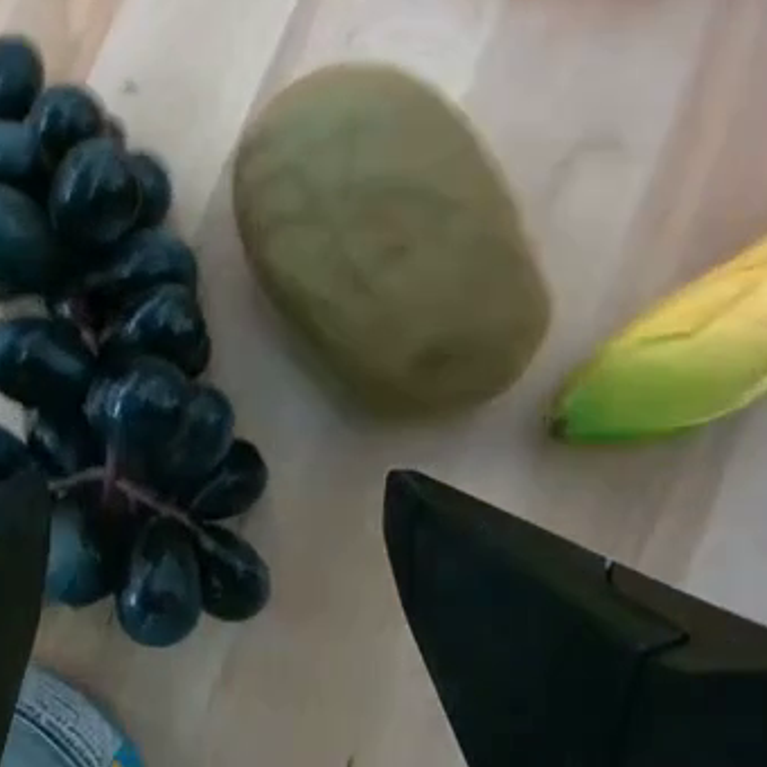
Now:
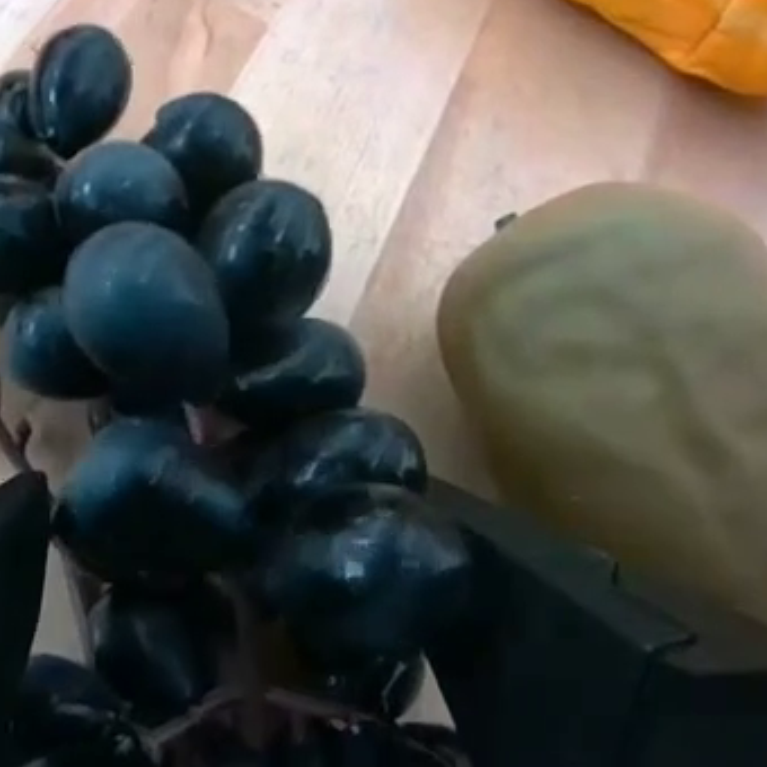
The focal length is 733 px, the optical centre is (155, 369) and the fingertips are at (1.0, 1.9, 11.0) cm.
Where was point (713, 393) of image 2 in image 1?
[354, 240]
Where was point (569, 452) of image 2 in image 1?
[287, 290]
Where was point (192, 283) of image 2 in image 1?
[22, 222]
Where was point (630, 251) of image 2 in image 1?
[306, 135]
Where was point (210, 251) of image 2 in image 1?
[52, 194]
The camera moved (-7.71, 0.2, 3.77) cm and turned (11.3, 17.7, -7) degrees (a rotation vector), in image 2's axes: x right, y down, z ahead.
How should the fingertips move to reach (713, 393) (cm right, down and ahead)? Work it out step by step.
Same point in image 1: (354, 240)
Lens distortion: small
Corrected for the turn = (354, 240) rotated by (-11.3, -17.7, 7) degrees = (126, 399)
Disparity in x = 126 − 713 = -587 px
Pixels from centre = 126 − 155 = -29 px
Depth = (focal length × move right − pixels from centre × move ahead) ÷ disparity = (733 × (-7.71) − (-29) × 3.77) ÷ (-587) = (-5651.43 − (-109.33)) ÷ (-587) = -5542.1 ÷ (-587) = 9.4 cm
Right of the camera = (x − centre x) × depth ÷ focal length = (713 − 155) × 9.4 ÷ 733 = 7.2 cm
Down from the camera = (y − centre y) × depth ÷ focal length = (393 − 369) × 9.4 ÷ 733 = 0.3 cm
From the fingertips = (right, down, depth) − fingertips = (7.2, 0.3, 9.4) − (1.0, 1.9, 11.0) = (6.2, -1.6, -1.6) cm
Between the fingers? no
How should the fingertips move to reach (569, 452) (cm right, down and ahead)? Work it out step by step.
Same point in image 1: (287, 290)
Lens distortion: small
Corrected for the turn = (287, 290) rotated by (-11.3, -17.7, 7) degrees = (58, 439)
Disparity in x = 58 − 569 = -511 px
Pixels from centre = 58 − 155 = -97 px
Depth = (focal length × move right − pixels from centre × move ahead) ÷ disparity = (733 × (-7.71) − (-97) × 3.77) ÷ (-511) = (-5651.43 − (-365.69)) ÷ (-511) = -5285.74 ÷ (-511) = 10.3 cm
Right of the camera = (x − centre x) × depth ÷ focal length = (569 − 155) × 10.3 ÷ 733 = 5.8 cm
Down from the camera = (y − centre y) × depth ÷ focal length = (452 − 369) × 10.3 ÷ 733 = 1.2 cm
From the fingertips = (right, down, depth) − fingertips = (5.8, 1.2, 10.3) − (1.0, 1.9, 11.0) = (4.8, -0.7, -0.7) cm
Between the fingers? maybe
